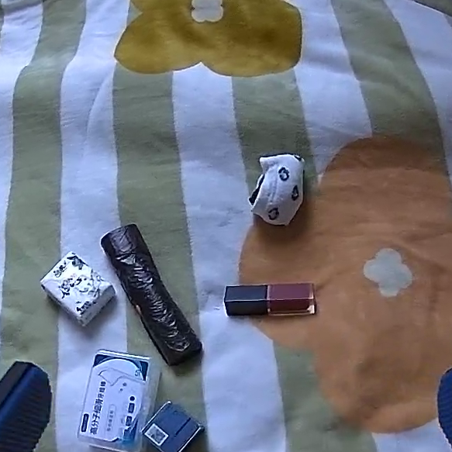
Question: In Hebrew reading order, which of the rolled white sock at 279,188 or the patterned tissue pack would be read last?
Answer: the patterned tissue pack

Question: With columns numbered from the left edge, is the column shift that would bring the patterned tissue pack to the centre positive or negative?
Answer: positive

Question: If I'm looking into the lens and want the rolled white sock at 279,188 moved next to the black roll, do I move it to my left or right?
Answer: right

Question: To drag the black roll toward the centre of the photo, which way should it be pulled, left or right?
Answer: right

